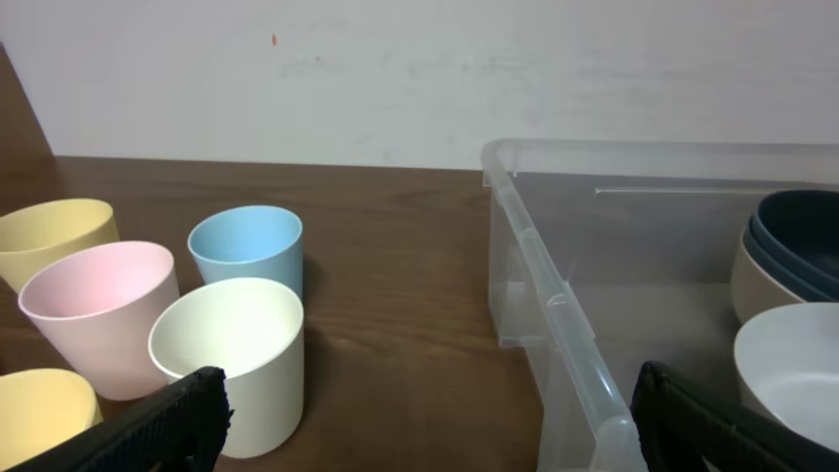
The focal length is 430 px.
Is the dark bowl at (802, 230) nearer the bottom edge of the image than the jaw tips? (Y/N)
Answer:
N.
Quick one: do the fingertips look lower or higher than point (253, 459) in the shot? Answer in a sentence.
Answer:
The fingertips are higher in the shot.
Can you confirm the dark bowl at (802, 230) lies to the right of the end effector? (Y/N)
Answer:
Y.
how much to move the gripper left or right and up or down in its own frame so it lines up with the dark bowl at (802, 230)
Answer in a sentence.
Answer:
It's 31.5 cm right and 7.6 cm down.
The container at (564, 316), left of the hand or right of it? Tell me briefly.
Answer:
My answer: right.
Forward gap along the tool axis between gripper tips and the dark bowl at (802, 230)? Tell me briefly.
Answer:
Still 24.6 cm.
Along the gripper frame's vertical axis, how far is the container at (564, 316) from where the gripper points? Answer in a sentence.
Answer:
Move the gripper 2.8 cm down.
